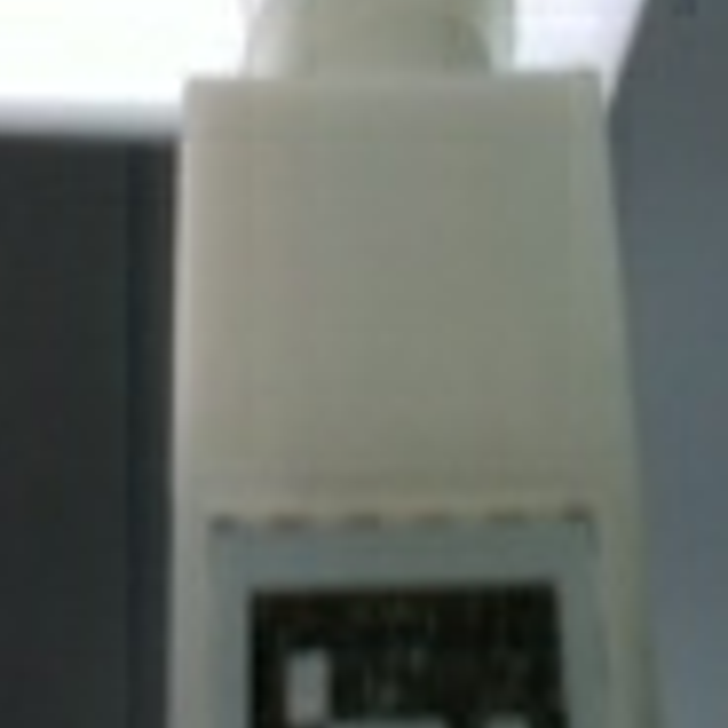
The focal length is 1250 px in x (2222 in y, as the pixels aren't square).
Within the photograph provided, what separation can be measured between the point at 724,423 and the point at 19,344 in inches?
6.51

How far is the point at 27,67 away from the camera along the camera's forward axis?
183 millimetres

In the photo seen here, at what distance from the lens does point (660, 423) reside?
11.87 inches

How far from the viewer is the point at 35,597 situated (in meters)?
0.308

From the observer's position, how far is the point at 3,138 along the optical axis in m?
0.231

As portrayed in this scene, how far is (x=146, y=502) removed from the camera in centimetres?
29.3

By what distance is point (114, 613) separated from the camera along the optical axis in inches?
12.44

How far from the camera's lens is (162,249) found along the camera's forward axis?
0.251 metres

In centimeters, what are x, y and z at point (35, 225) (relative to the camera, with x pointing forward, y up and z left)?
(24.3, 1.5, 6.4)

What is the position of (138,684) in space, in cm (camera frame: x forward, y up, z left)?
(33.4, -4.8, 6.0)

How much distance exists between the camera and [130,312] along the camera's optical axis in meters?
0.259

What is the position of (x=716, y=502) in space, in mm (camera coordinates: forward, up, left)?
(322, -20, -89)

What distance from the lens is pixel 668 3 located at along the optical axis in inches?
9.18
